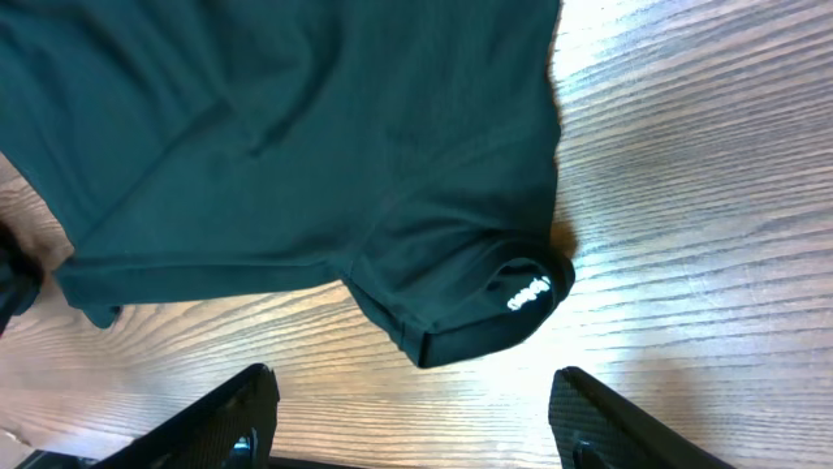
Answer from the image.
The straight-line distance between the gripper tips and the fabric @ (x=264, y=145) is 235 millimetres.
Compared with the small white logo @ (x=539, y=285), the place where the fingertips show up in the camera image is lower.
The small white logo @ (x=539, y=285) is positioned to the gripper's right.
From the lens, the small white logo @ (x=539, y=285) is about 237 millimetres away.
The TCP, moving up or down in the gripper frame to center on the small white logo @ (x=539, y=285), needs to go 54 millimetres down.
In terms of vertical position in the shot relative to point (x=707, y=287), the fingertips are further down.
